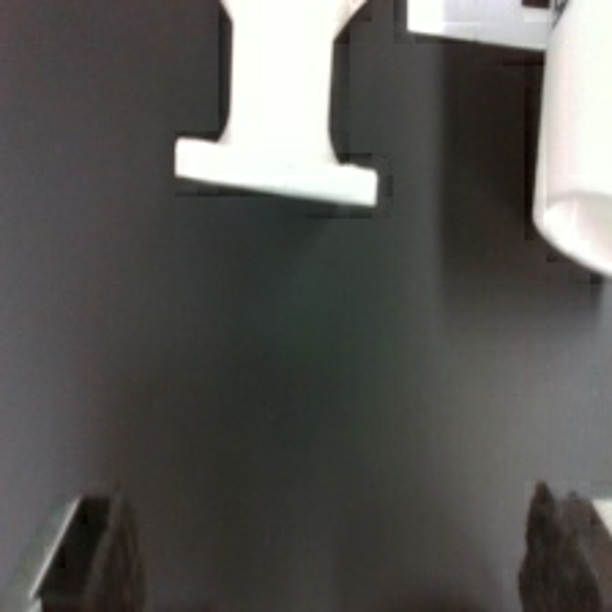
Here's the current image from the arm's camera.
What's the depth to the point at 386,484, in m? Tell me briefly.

The point at 386,484 sits 0.169 meters from the camera.

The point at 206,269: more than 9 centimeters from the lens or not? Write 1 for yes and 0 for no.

1

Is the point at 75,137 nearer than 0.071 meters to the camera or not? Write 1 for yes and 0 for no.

0

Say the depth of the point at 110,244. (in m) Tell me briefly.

The point at 110,244 has a depth from the camera of 0.166 meters.

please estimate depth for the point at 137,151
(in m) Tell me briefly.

Seen from the camera, the point at 137,151 lies at a depth of 0.170 meters.

